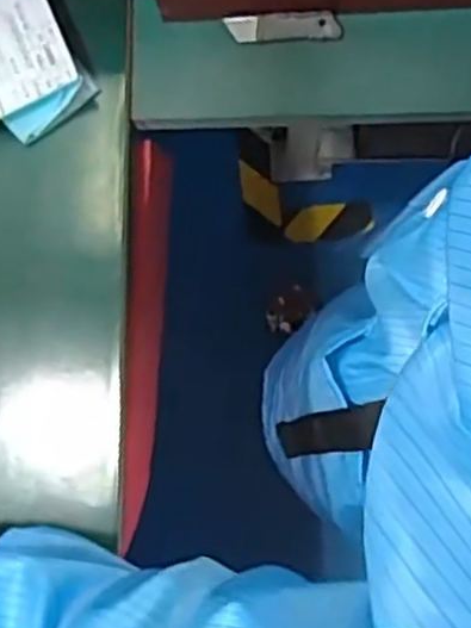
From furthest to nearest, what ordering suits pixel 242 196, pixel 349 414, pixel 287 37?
1. pixel 242 196
2. pixel 287 37
3. pixel 349 414

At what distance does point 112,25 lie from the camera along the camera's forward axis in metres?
0.643

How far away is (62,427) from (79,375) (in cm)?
3.9

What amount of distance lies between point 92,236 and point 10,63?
141 millimetres

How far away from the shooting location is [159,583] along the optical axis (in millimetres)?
385

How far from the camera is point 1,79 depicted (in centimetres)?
61.0

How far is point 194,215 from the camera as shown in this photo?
1337 millimetres

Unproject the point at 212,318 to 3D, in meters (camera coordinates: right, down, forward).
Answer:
(-0.034, 0.005, 1.300)

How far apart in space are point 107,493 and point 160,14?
358mm

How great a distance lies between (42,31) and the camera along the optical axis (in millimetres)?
607

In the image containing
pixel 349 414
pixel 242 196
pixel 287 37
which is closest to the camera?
pixel 349 414

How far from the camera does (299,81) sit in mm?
625

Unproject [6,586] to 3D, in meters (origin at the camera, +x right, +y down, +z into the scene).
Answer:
(-0.109, 0.129, 0.428)

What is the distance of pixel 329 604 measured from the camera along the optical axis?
32.5cm

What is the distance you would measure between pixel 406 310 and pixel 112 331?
11.18 inches

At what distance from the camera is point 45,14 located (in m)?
0.609

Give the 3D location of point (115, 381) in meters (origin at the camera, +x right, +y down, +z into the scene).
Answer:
(-0.091, 0.050, 0.654)

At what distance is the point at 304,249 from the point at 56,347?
30.49 inches

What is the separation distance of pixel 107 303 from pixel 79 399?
75 mm

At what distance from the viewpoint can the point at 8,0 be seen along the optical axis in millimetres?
612

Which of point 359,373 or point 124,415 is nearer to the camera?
point 359,373

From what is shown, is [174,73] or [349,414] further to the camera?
[174,73]

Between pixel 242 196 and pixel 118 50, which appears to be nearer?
pixel 118 50
